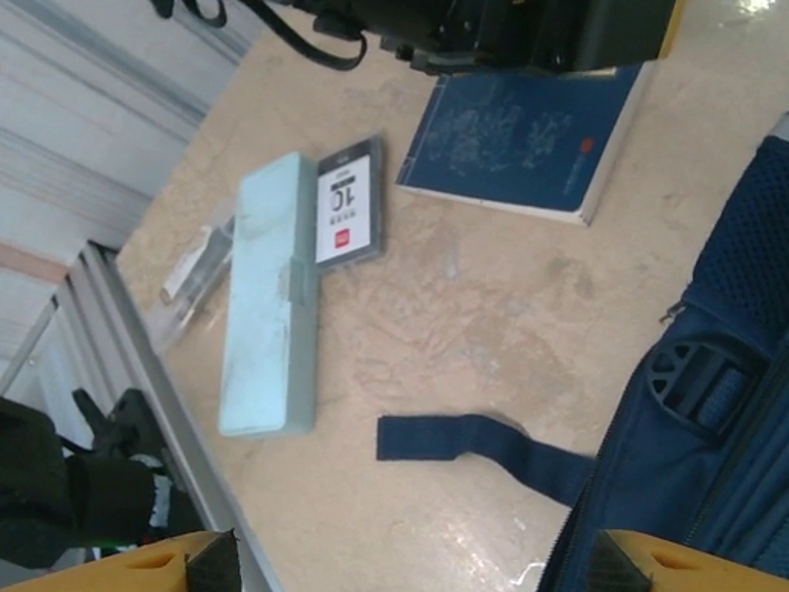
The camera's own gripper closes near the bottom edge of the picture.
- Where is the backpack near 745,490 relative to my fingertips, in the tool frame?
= right 10.3 cm / down 5.0 cm / forward 7.9 cm
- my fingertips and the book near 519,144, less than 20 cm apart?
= nope
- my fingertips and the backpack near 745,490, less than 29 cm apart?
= yep
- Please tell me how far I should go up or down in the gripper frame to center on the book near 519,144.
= up 2.9 cm
